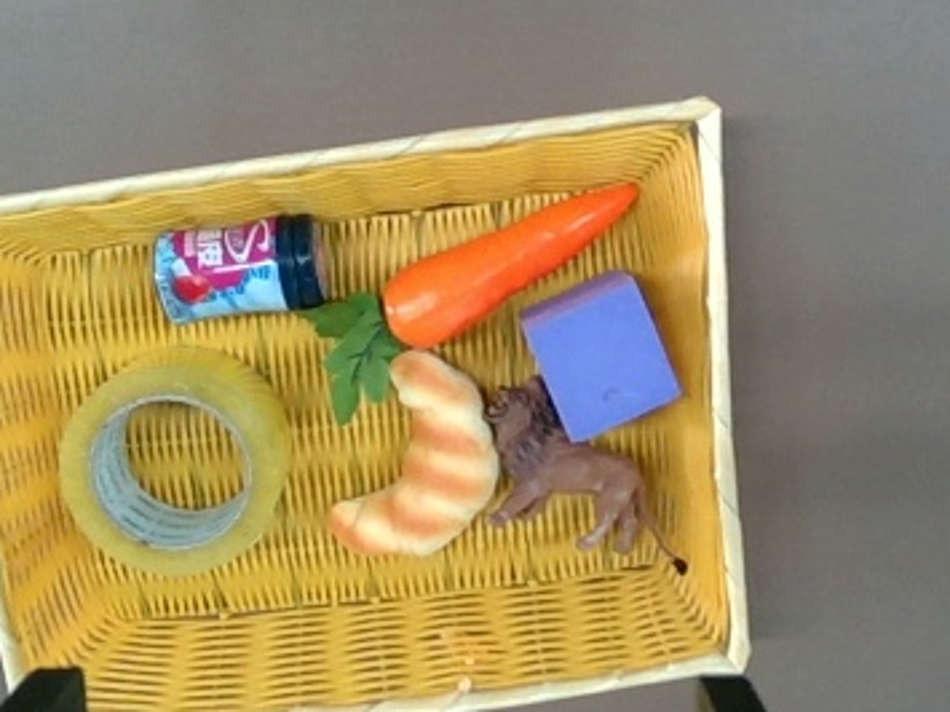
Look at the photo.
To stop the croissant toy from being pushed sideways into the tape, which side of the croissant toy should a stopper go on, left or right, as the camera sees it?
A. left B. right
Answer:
A
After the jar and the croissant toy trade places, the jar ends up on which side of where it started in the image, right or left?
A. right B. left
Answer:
A
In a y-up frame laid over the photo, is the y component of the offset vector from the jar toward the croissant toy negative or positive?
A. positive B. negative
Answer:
B
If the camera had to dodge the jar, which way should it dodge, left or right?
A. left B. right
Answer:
B
